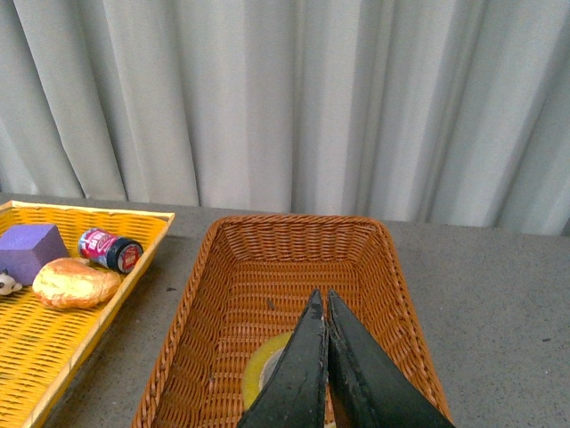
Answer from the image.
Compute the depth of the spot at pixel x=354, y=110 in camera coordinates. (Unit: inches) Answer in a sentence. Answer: The distance from the camera to the spot at pixel x=354, y=110 is 20.8 in.
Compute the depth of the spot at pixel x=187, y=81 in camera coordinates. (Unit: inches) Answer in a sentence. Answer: The distance from the camera to the spot at pixel x=187, y=81 is 21.2 in.
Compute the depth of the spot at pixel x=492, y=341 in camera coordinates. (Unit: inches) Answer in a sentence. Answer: The distance from the camera to the spot at pixel x=492, y=341 is 15.7 in.
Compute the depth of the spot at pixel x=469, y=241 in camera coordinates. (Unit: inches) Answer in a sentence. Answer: The distance from the camera to the spot at pixel x=469, y=241 is 22.1 in.
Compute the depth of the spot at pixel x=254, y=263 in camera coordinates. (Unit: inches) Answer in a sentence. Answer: The distance from the camera to the spot at pixel x=254, y=263 is 19.4 in.
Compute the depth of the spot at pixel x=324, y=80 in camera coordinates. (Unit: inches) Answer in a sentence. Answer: The distance from the camera to the spot at pixel x=324, y=80 is 20.3 in.
